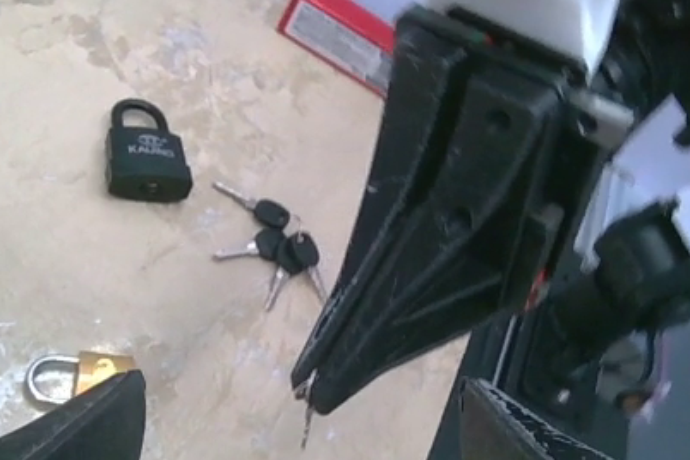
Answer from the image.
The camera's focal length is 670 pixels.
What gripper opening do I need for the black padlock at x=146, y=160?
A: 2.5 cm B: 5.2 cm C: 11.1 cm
B
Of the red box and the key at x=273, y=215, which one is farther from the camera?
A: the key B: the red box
B
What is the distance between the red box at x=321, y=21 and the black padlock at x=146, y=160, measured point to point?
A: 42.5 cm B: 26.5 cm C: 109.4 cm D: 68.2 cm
B
